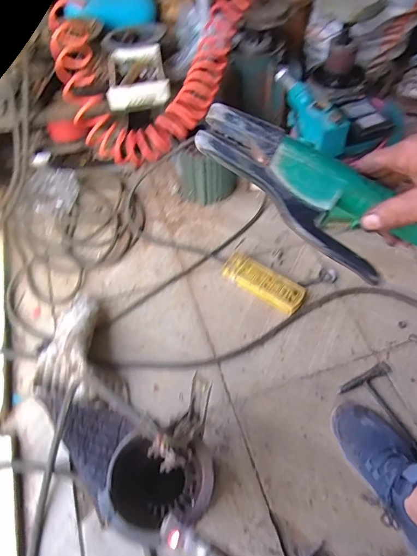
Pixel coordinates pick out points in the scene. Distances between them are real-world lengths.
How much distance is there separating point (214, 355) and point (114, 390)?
0.655 feet

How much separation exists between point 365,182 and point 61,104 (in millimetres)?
767

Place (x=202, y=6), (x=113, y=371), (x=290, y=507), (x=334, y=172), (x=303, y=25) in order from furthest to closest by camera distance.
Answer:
(x=303, y=25) > (x=202, y=6) > (x=113, y=371) > (x=290, y=507) > (x=334, y=172)

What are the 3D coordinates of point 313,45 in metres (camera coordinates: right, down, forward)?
(0.312, -0.690, 1.158)

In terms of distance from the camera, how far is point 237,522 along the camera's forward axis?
0.626 m

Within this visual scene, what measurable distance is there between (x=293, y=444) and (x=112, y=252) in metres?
0.559

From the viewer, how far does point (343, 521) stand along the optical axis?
2.030 ft

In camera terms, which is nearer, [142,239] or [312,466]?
[312,466]

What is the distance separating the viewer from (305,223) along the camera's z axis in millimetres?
331

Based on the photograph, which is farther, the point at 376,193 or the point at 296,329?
the point at 296,329

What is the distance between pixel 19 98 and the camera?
2.843 feet

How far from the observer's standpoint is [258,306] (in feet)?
2.727

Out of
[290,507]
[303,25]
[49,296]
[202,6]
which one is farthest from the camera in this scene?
[303,25]

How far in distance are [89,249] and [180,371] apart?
1.217 feet

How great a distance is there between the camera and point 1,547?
1.959 feet

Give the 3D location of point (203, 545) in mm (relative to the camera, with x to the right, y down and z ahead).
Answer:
(-6, 296, 431)

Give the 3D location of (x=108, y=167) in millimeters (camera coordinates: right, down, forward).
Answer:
(-273, -299, 1060)

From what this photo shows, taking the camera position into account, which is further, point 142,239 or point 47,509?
point 142,239

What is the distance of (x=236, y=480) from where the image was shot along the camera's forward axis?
65.7cm

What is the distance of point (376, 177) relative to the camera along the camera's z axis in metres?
0.341

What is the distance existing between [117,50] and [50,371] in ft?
2.452

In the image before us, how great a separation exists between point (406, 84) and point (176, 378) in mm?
1062

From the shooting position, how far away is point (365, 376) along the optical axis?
0.724m
